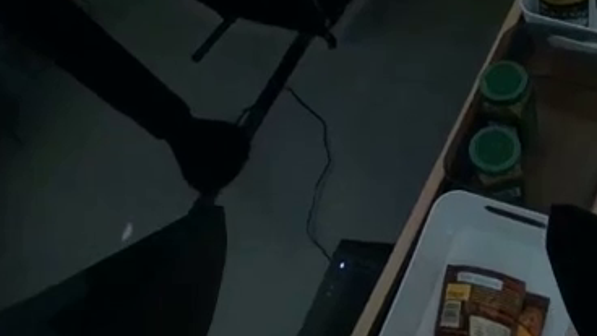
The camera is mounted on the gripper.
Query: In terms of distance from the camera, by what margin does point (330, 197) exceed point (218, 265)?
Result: 158 cm
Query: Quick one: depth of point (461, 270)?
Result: 50 cm
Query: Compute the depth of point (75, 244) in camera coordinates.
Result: 205 cm
